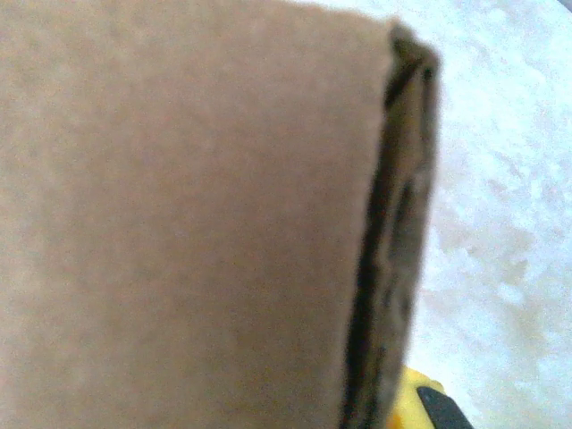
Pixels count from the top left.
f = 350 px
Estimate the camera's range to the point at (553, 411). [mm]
210 mm.
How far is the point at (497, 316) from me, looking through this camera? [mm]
221 mm.
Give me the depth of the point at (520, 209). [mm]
240 mm.
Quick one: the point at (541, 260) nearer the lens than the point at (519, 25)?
Yes.
